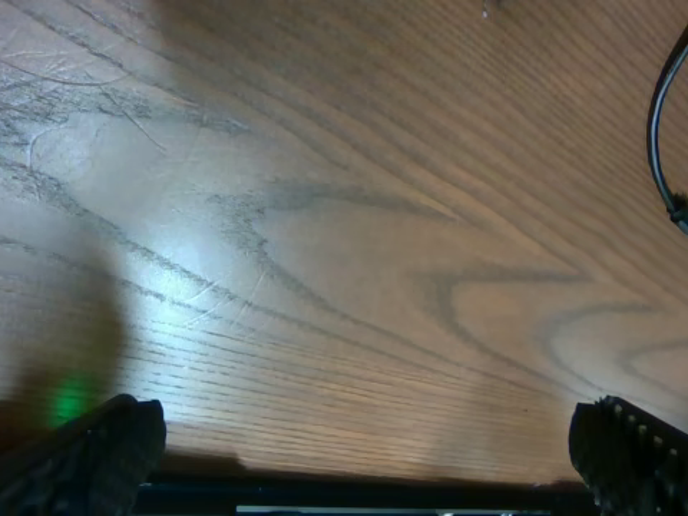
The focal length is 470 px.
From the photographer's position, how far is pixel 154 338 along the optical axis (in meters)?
0.217

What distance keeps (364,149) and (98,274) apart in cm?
11.9

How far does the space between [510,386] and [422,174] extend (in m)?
0.184

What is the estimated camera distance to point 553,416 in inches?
13.89

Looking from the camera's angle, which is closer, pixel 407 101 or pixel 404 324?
pixel 407 101

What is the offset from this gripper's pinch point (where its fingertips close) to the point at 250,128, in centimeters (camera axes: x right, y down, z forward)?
(-3.9, -8.2, 8.0)

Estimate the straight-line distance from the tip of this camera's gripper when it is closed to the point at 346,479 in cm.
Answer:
25.6

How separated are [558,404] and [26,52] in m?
0.371

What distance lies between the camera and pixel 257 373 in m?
0.244

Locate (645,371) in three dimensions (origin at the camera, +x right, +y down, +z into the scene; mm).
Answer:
(239, 90, 354)

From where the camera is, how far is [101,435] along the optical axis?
0.272 feet

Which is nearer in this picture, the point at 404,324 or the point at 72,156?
the point at 72,156

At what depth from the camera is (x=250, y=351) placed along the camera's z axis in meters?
0.236

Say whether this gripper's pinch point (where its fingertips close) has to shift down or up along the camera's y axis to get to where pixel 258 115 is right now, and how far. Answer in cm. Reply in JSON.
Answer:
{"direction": "up", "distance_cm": 8.6}

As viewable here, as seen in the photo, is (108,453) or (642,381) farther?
(642,381)

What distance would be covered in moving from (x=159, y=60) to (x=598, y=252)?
243 millimetres

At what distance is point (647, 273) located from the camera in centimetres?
28.5

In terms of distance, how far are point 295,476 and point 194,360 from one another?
12.5cm

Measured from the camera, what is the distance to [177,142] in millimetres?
172

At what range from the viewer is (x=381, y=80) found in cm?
17.7

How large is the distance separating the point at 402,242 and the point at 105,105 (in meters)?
0.132

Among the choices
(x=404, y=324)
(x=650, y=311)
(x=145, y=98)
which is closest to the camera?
(x=145, y=98)

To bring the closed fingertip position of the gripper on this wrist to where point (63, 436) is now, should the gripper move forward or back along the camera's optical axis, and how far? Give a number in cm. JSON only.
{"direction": "back", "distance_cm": 2.0}

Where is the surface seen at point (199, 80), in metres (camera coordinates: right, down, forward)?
(-0.049, -0.061, 0.162)

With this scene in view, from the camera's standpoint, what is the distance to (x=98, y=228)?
18.2 centimetres

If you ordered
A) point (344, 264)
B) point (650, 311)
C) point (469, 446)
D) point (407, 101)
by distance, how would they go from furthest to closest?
point (469, 446)
point (650, 311)
point (344, 264)
point (407, 101)

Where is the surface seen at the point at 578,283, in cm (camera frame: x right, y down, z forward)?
(14.2, 1.5, 27.3)
